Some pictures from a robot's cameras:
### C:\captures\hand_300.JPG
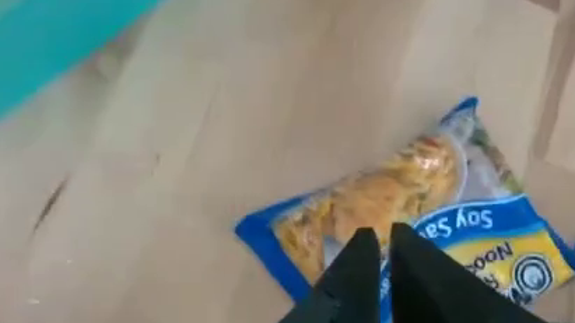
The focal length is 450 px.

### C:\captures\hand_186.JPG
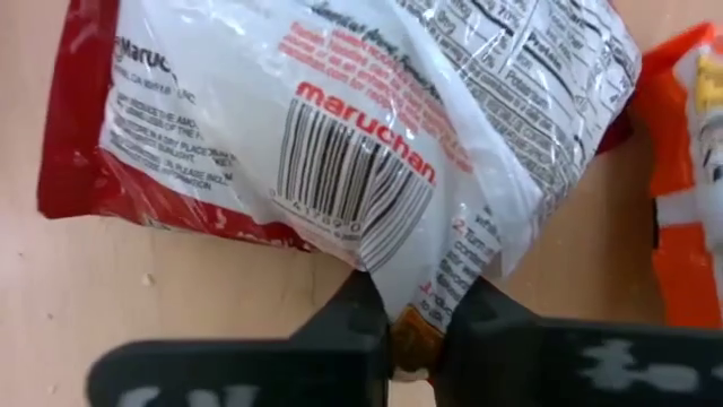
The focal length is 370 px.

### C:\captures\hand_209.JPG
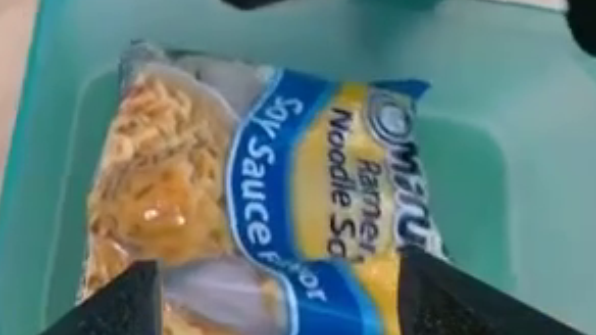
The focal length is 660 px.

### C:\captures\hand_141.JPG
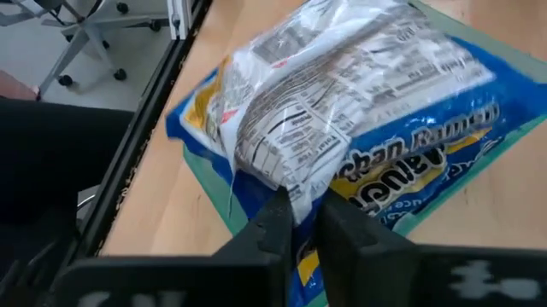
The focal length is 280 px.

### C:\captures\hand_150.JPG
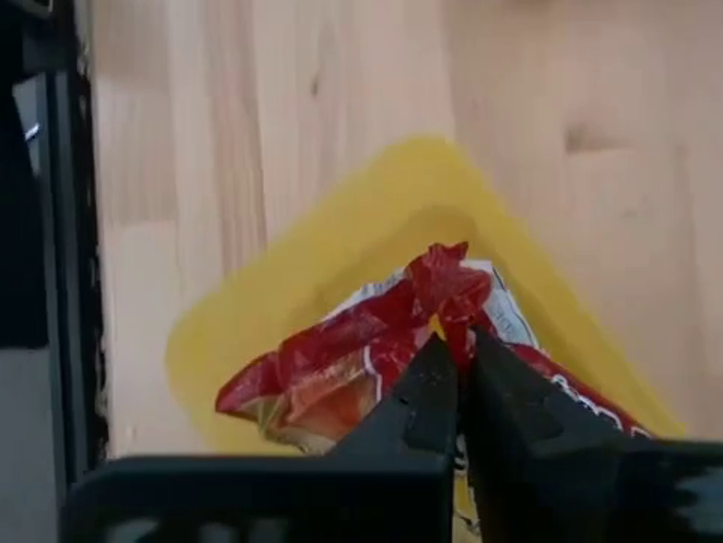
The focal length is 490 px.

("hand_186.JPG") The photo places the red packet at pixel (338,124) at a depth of 7.0 cm.
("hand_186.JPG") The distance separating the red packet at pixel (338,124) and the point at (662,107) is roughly 8.4 cm.
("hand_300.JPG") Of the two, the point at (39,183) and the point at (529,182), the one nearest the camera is the point at (39,183).
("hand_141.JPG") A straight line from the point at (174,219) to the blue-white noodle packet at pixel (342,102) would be 18.5 cm long.
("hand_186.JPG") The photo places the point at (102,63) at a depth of 7.8 cm.
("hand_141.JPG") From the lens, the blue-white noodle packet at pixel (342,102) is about 9.8 cm away.
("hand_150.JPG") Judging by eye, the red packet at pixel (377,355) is 11.4 cm from the camera.
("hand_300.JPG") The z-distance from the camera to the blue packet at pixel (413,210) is 23.6 cm.
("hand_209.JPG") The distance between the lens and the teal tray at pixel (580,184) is 28.4 cm.
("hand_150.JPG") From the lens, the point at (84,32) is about 27.3 cm away.
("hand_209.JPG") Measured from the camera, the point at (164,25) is 24.9 cm away.
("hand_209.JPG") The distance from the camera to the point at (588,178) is 28.6 cm.
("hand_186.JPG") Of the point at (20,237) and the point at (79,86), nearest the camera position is the point at (79,86).
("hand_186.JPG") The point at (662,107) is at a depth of 9.2 cm.
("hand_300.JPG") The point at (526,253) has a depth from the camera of 24.1 cm.
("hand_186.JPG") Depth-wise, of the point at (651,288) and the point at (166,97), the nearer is the point at (166,97).
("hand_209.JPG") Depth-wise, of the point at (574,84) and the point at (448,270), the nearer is the point at (448,270).
